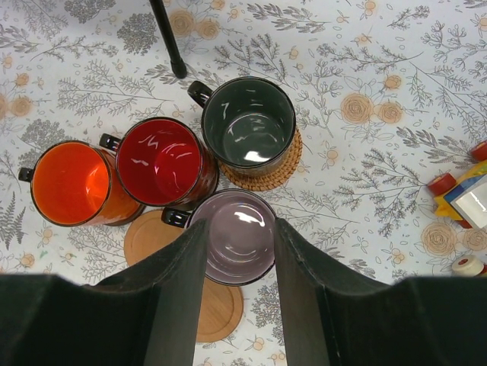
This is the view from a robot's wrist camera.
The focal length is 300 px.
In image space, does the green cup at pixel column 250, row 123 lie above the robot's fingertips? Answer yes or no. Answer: yes
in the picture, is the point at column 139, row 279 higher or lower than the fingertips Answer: lower
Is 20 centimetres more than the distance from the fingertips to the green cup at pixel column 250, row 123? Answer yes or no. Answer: no
